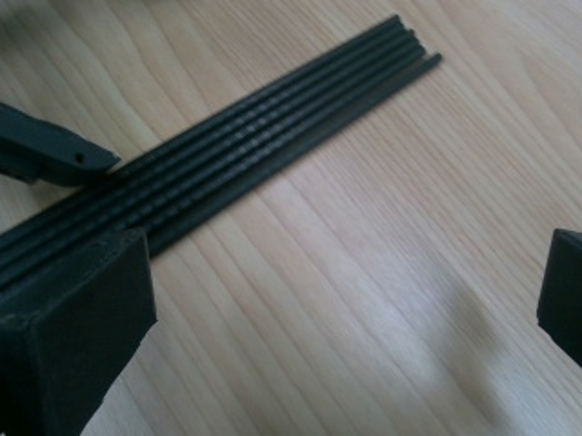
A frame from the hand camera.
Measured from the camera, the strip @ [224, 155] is 5.4 in away.
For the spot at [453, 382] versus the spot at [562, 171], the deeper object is the spot at [562, 171].
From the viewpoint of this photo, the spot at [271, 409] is 4.2 in away.
